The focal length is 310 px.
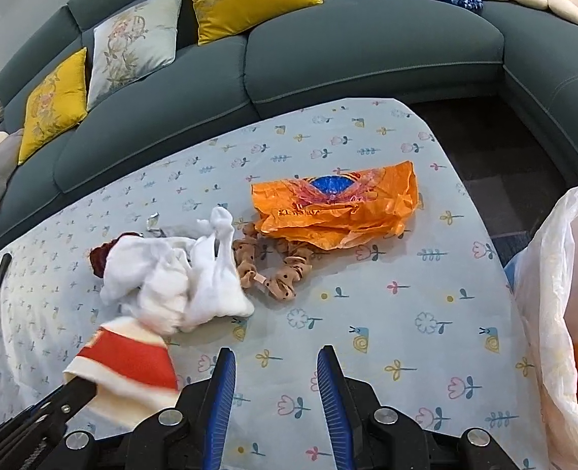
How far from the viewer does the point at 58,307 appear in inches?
13.24

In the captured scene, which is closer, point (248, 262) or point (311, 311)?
point (311, 311)

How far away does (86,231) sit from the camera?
411 millimetres

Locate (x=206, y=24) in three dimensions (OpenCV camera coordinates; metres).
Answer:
(-0.266, -0.738, 0.880)

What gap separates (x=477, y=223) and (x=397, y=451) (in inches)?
9.07

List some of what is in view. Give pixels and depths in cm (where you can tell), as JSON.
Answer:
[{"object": "white-lined trash bin", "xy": [577, 264]}, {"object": "brown dotted scrunchie", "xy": [272, 272], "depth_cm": 26.3}, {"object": "orange wrapper", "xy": [334, 207], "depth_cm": 26.1}]

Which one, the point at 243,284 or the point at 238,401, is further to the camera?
the point at 243,284

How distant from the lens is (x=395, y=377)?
18.9 cm

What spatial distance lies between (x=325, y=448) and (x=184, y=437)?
147 millimetres

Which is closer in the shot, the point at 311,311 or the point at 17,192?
the point at 311,311

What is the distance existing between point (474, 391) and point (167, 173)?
0.428 metres

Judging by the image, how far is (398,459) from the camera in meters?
0.056

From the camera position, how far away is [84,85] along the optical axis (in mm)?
997

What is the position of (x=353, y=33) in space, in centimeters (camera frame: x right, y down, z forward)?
(16.0, -50.1, 64.8)

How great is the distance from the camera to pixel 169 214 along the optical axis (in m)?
0.359

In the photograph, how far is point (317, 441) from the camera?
178 millimetres

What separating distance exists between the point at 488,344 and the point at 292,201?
0.201 meters

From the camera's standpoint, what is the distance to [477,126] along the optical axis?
891 mm
